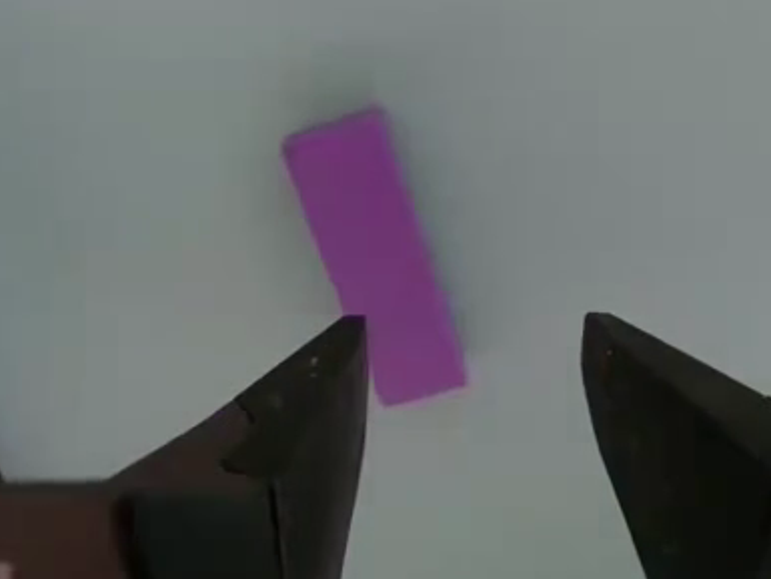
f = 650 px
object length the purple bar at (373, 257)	73 millimetres
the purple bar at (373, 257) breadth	25 millimetres
